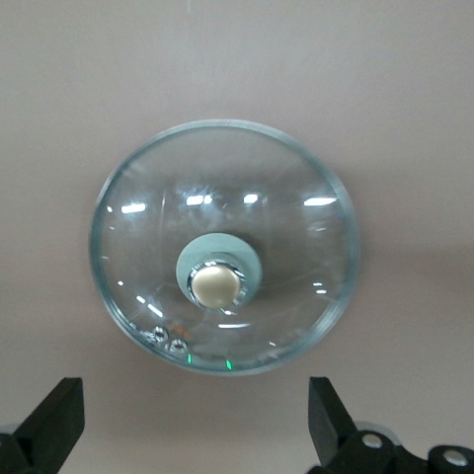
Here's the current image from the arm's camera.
Must the jaws be moved left so they line up with the lid at (223, 251)?
no
Relative to the claw's center line in the wrist camera, how far up or down is the lid at (223, 251) (millimetres)?
up 43
Forward distance along the gripper's axis, fingertips to the lid at (223, 251) (millimetres)? Digits only.
138
